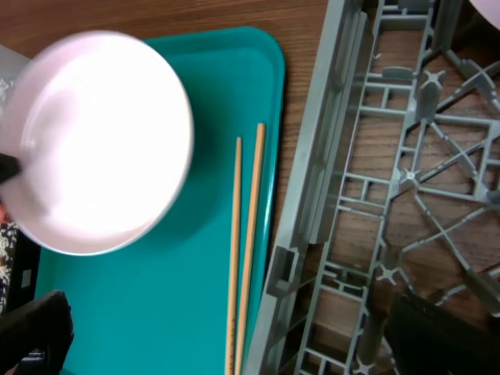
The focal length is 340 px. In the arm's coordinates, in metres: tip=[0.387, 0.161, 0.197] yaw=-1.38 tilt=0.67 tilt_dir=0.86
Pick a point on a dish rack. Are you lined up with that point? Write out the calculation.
Dish rack: at (361, 90)
Spot straight below the gripper: (340, 246)
Gap right in the image: about 0.021 m
Gap up in the image: about 0.121 m
Image right, in the arm's axes = (cos(yaw), sin(yaw)) = (cos(-1.38), sin(-1.38)) = (0.190, -0.982)
Image up, in the arm's axes = (-sin(yaw), cos(yaw)) = (0.982, 0.190)
Move = gap right * image right + gap up * image up = 0.021 * (0.190, -0.982) + 0.121 * (0.982, 0.190) = (0.123, 0.002) m
Target = tip + move = (0.387, 0.161) + (0.123, 0.002) = (0.510, 0.163) m
Distance to move = sqrt(0.123^2 + 0.002^2) = 0.123 m
Lined up (within 0.02 m)? 0.123 >= 0.02, so no
